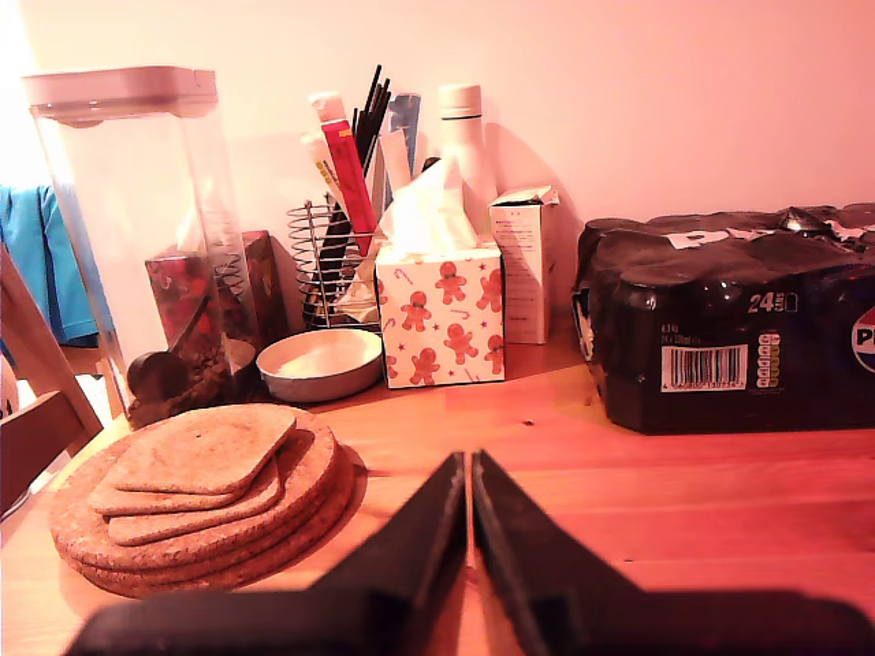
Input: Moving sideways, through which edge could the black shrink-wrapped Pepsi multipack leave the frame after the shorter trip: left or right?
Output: right
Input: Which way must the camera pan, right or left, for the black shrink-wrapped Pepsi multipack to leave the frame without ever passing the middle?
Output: left
